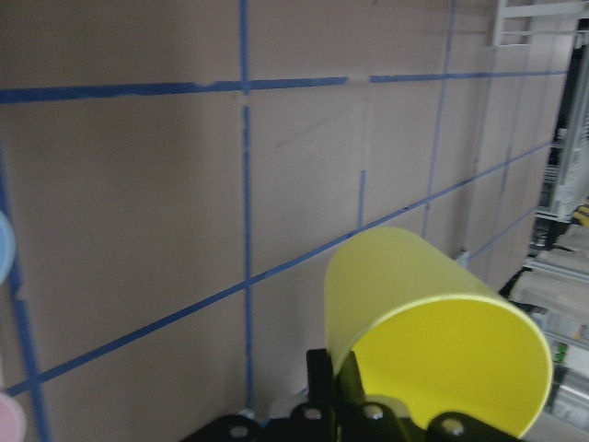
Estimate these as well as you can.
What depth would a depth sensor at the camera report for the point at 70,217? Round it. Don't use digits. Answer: Thirty-six centimetres
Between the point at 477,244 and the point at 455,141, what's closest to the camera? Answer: The point at 455,141
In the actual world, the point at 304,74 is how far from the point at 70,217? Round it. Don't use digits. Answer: Thirty-two centimetres
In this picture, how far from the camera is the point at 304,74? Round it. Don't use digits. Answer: Fifty-three centimetres
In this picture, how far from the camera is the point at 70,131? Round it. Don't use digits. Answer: Thirty-four centimetres
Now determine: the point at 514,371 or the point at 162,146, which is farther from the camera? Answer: The point at 162,146
